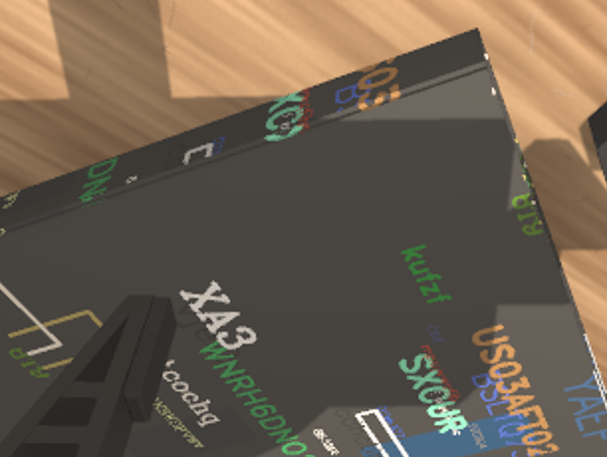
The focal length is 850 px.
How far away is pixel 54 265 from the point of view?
17.9 centimetres

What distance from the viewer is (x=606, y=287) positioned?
192 mm

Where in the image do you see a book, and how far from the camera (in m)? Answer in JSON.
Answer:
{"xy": [290, 362], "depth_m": 0.196}

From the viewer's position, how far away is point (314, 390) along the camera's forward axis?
0.665 ft

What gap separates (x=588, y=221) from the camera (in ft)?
0.59

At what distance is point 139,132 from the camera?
171 millimetres

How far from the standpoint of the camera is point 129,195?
16.5cm

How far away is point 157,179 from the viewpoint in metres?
0.16
